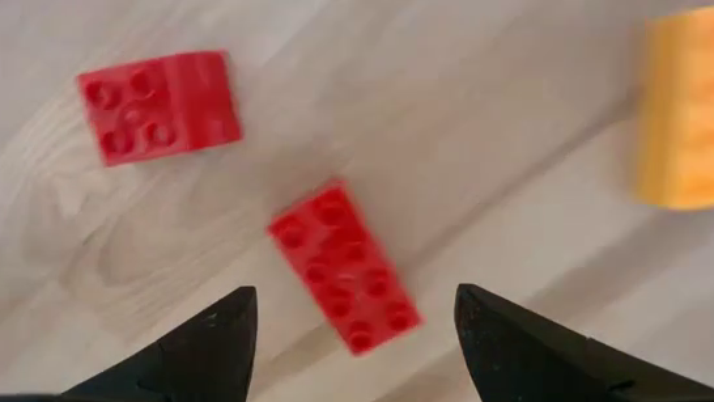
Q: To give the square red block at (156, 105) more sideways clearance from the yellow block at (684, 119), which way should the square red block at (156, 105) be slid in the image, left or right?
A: Left
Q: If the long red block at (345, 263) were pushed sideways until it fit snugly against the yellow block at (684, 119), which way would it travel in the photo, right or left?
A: Right
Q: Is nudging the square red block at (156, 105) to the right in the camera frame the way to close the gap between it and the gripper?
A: Yes
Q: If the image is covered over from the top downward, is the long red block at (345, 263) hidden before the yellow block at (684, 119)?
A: No
